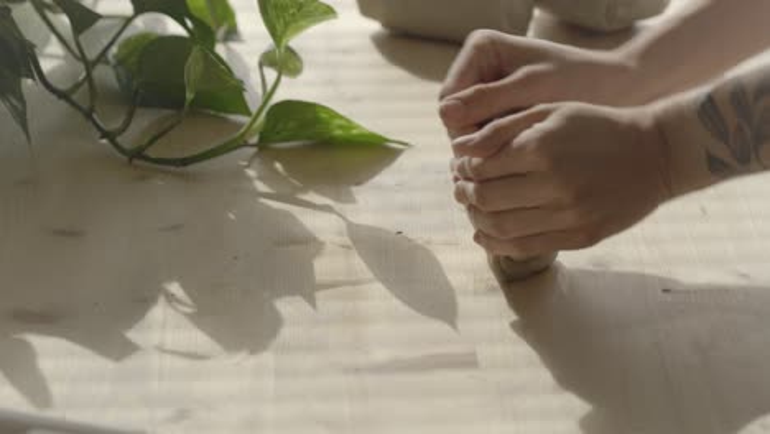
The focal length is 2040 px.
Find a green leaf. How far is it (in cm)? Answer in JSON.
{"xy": [315, 127], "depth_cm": 122.5}
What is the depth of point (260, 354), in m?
1.066
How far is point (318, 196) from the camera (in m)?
1.193
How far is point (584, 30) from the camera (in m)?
1.360
